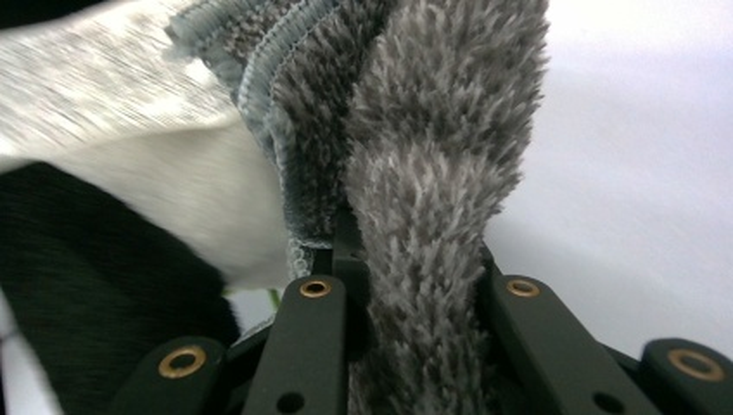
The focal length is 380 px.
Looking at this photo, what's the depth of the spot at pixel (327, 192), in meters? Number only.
0.098
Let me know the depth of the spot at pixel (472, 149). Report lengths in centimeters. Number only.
7.8
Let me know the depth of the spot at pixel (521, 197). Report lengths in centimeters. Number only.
18.1
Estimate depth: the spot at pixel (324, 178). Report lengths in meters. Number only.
0.097
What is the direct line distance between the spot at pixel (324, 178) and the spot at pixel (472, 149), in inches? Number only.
1.5
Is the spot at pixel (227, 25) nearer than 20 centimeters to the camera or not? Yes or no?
Yes.
